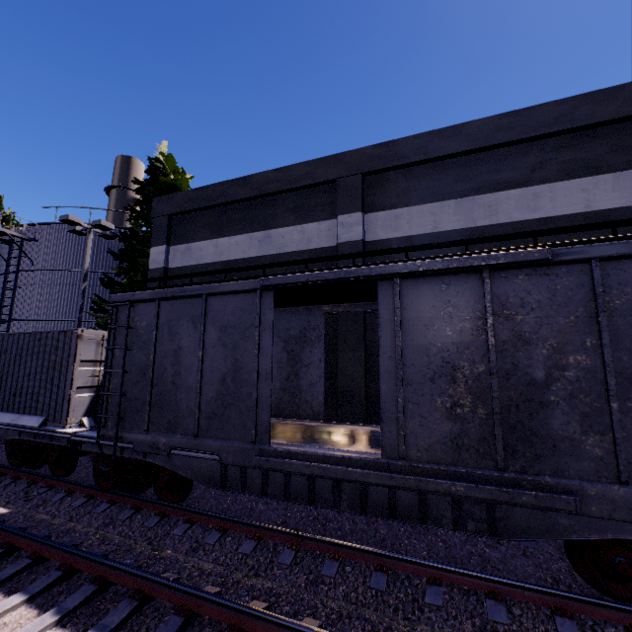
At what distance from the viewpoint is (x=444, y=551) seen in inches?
216

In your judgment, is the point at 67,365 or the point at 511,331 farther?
the point at 67,365

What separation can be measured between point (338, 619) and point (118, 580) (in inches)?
122

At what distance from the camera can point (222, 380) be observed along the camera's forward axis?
248 inches

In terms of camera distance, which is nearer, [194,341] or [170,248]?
[194,341]

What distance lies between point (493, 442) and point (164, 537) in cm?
610

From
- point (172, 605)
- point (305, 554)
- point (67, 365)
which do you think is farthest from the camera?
point (67, 365)

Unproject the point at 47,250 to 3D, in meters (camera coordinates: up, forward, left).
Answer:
(4.08, 19.62, 16.65)

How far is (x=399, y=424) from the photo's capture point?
16.2 ft

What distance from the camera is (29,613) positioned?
13.4 feet

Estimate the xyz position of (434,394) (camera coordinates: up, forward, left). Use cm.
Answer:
(-121, 486, -183)

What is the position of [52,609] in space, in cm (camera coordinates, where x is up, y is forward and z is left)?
(-376, 405, 337)

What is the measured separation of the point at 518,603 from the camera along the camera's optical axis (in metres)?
4.30

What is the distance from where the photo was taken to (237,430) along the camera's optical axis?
19.7ft

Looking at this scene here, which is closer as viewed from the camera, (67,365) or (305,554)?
(305,554)

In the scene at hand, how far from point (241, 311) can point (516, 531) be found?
565cm

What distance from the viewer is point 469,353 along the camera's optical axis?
15.7ft

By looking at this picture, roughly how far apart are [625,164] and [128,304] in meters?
13.5

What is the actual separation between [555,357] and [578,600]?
315 cm

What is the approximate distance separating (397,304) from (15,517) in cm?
912

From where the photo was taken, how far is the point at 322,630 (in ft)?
11.4

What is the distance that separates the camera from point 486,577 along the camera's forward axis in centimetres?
451

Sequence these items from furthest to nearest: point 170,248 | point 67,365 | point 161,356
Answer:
point 170,248 → point 67,365 → point 161,356
